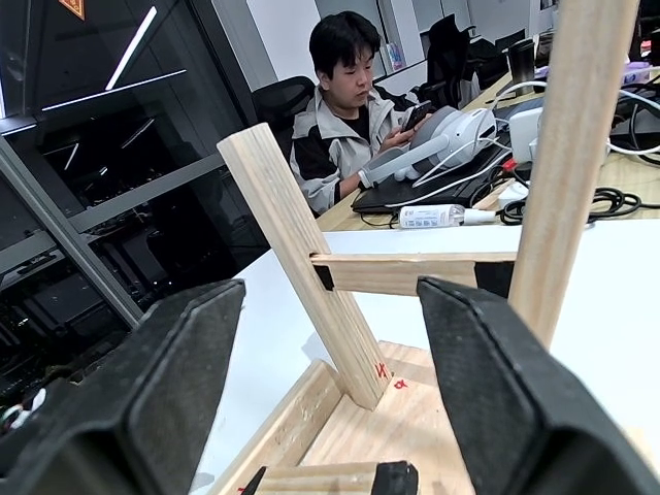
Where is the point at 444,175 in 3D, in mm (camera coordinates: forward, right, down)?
(609, 225, -177)

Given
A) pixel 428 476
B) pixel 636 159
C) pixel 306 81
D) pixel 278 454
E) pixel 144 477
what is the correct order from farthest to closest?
pixel 306 81, pixel 636 159, pixel 278 454, pixel 428 476, pixel 144 477

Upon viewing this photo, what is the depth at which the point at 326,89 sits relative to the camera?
1036 millimetres

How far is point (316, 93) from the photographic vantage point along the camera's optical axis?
107.4 centimetres

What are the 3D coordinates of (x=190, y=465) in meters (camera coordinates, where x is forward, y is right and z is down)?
(0.068, -0.030, 0.043)

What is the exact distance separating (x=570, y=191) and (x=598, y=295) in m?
0.231

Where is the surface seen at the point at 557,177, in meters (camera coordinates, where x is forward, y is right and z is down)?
(0.107, 0.078, -0.030)

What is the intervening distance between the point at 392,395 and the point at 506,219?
0.312 m

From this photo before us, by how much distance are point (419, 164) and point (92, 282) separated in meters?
1.280

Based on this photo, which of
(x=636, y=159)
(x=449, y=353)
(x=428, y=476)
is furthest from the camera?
(x=636, y=159)

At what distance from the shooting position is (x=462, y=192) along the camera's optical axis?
531 mm

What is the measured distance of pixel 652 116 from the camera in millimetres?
483

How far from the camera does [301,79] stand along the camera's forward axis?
130.0 centimetres

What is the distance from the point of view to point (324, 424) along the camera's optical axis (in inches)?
9.65

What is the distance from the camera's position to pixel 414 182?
0.662 metres

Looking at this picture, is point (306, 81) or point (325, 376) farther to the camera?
point (306, 81)

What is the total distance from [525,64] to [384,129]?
52.8cm

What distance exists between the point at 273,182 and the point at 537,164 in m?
0.149

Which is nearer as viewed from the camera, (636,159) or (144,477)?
(144,477)

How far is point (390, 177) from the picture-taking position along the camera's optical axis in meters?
0.763

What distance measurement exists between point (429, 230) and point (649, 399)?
33.3 cm

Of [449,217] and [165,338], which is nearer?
[165,338]

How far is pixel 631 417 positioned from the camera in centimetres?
19.0
